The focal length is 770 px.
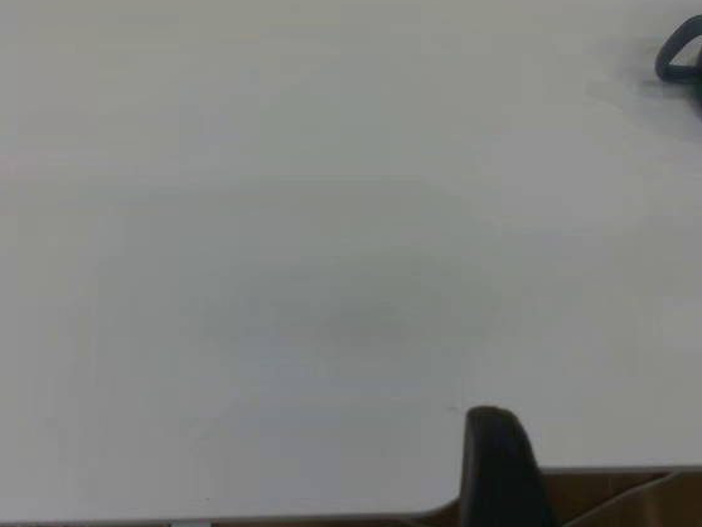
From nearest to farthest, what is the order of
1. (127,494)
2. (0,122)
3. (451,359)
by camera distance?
(127,494) < (451,359) < (0,122)

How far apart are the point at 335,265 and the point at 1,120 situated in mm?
263

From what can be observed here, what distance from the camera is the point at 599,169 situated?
55.2cm

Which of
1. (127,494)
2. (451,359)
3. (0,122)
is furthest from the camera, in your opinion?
(0,122)

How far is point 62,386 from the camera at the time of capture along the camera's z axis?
47.3 centimetres

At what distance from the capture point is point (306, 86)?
1.894ft

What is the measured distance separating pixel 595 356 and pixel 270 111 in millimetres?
283

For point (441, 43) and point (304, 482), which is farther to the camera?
point (441, 43)

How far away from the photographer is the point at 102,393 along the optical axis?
47.2cm

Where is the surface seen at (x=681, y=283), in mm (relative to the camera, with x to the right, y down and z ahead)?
(218, 13, 515)

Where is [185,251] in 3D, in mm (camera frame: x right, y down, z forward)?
(-110, -8, 516)

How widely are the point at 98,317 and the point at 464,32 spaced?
345mm

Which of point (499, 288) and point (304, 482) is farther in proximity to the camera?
point (499, 288)

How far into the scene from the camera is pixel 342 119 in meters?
0.566

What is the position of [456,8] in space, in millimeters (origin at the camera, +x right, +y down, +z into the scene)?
(83, -200, 614)

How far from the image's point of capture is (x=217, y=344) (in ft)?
1.601

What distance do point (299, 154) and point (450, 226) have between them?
0.391ft

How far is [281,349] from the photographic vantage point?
487 millimetres

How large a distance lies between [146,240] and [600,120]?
335mm

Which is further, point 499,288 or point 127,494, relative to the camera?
point 499,288

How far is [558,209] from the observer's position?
21.14 inches

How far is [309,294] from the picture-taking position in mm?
504

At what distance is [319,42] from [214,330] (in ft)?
0.801
